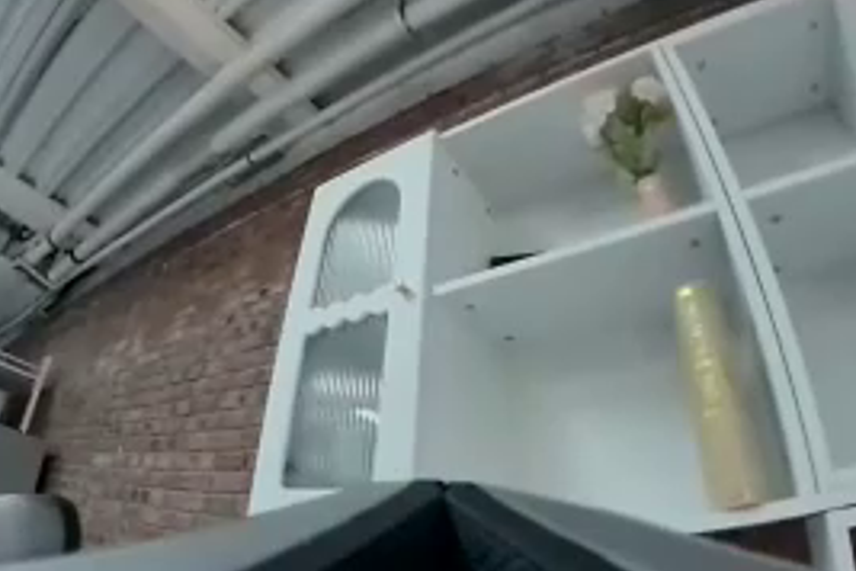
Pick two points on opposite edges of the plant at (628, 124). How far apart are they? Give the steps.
Actual size ≈ 15.0 cm
Edge pixels: (618, 87), (644, 177)
Apparent size = √((644 - 618)² + (177 - 87)²) = 94 px
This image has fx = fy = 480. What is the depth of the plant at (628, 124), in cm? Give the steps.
Depth = focal length × actual size / apparent size = 480 × 15.0 / 94 = 76.6 cm
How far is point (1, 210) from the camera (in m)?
3.019
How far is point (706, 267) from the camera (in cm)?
64.5
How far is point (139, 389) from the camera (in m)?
1.870
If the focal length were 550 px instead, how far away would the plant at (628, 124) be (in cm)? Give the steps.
Depth = focal length × actual size / apparent size = 550 × 15.0 / 94 = 87.8 cm
